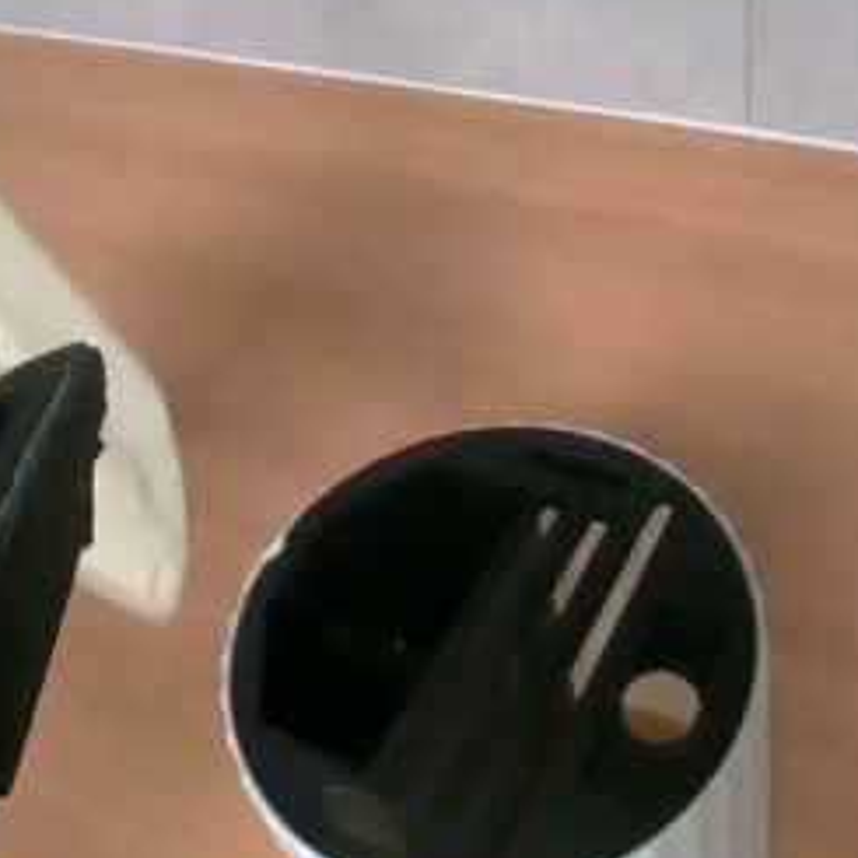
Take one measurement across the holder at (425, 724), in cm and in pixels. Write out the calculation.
True size ≈ 14.3 cm
Edge pixels: (229, 724), (765, 724)
Size in the image = 765 - 229 = 536 px
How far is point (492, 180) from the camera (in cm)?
78.9
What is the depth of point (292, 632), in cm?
33.5
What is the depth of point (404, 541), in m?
0.35
